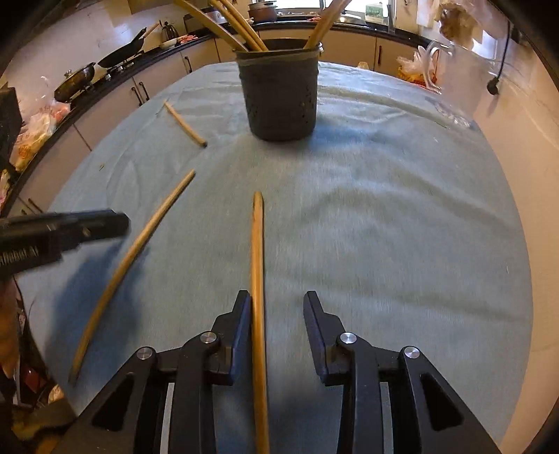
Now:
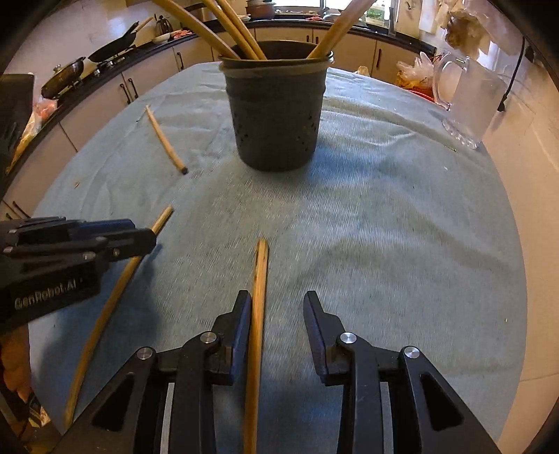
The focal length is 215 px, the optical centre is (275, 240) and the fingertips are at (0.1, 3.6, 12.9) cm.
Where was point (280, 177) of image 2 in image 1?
[286, 146]
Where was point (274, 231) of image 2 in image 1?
[281, 184]
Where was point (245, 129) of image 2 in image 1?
[255, 107]
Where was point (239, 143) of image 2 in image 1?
[250, 120]
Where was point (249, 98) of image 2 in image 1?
[257, 81]
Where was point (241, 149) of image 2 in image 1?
[253, 125]
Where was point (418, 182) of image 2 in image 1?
[409, 149]
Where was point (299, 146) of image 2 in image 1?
[300, 119]
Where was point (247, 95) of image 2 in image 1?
[255, 79]
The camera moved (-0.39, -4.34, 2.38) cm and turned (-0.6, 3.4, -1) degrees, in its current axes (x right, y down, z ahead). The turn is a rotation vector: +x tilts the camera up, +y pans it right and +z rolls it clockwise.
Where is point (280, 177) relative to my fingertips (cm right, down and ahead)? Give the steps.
Same point in image 1: (286, 146)
Lens distortion: too large to triangulate
Depth ≈ 17.7 cm
Right of the camera ≈ 0.5 cm
Down from the camera ≈ -5.4 cm
From the fingertips = (right, down, depth) − fingertips = (0.5, -5.4, 17.7) − (0.1, 3.6, 12.9) = (0.4, -9.0, 4.8) cm
Would closing now pinch that exact spot? no
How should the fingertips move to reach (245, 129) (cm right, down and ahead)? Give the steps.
Same point in image 1: (255, 107)
Lens distortion: too large to triangulate
Depth ≈ 14.8 cm
Right of the camera ≈ -2.3 cm
Down from the camera ≈ -8.6 cm
From the fingertips = (right, down, depth) − fingertips = (-2.3, -8.6, 14.8) − (0.1, 3.6, 12.9) = (-2.4, -12.2, 1.9) cm
Would closing now pinch that exact spot? no
